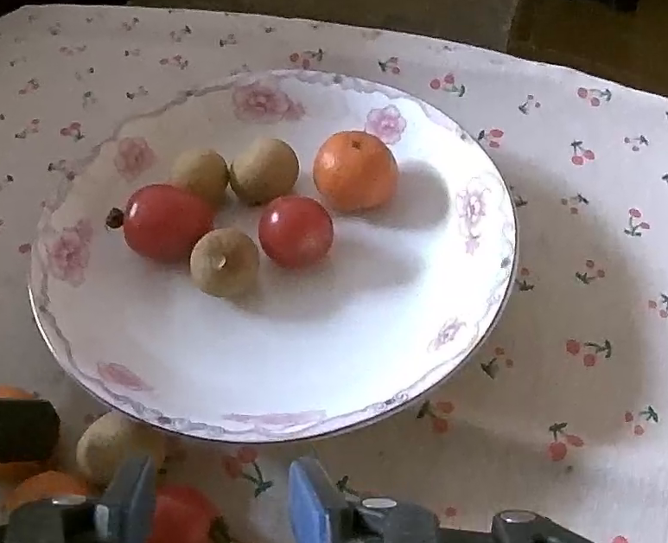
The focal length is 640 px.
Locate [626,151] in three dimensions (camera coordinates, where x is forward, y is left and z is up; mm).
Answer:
(304, -152, 62)

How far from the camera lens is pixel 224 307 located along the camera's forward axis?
0.25m

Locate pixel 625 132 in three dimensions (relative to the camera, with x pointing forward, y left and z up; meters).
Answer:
(0.312, -0.156, 0.074)

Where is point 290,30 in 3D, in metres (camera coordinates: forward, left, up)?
(0.372, 0.022, 0.146)

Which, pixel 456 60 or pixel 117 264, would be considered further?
pixel 456 60

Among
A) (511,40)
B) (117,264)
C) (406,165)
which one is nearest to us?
(117,264)

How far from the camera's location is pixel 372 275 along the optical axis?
0.25 m

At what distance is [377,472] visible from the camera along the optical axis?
0.687 feet

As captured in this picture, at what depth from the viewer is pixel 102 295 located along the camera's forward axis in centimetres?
24.1

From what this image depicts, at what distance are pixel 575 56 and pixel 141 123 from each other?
0.75m

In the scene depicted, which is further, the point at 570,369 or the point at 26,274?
the point at 26,274

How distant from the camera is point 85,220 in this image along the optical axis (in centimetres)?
25.5

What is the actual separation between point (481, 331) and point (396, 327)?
42mm

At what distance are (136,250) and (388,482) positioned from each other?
0.13 m

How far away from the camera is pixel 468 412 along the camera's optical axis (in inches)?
8.74

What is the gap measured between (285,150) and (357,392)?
112mm

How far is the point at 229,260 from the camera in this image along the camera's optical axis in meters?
0.23

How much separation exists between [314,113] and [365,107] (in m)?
0.02

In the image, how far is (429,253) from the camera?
0.26m

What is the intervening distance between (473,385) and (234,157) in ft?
0.49

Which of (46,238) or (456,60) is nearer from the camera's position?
(46,238)

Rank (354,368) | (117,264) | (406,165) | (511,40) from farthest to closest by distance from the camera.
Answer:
(511,40), (406,165), (117,264), (354,368)

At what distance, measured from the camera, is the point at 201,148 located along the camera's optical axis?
0.955 feet
